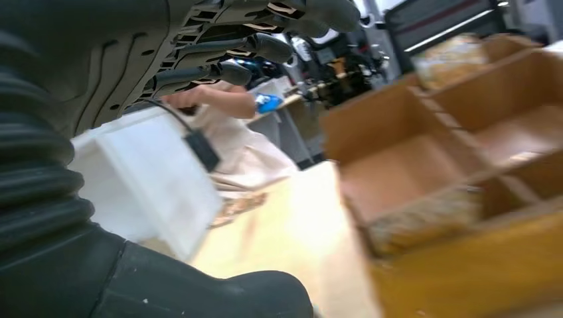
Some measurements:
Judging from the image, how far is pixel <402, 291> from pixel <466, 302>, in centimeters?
approximately 4.2 centimeters
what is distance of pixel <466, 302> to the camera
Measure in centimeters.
approximately 17.5 centimeters
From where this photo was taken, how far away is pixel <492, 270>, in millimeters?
approximately 164 millimeters
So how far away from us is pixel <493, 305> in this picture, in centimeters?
approximately 17.5 centimeters
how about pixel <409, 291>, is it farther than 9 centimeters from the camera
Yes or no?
yes
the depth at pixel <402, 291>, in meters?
approximately 0.173 meters
